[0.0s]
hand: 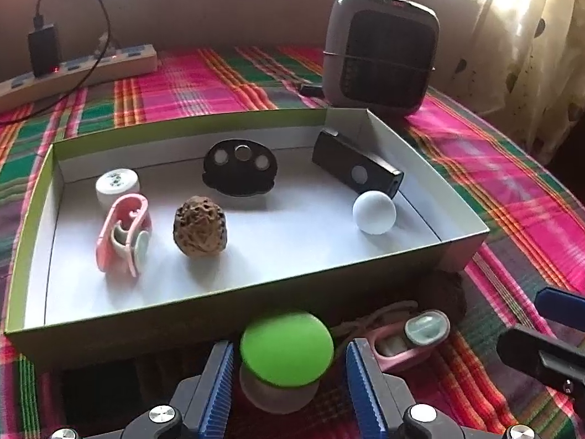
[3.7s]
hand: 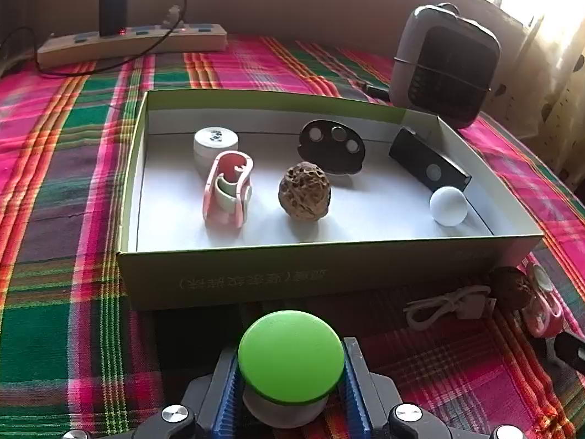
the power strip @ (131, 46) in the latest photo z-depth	13.0 inches
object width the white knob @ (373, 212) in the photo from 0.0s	1.1 inches
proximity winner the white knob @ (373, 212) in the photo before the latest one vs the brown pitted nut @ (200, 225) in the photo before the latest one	the brown pitted nut
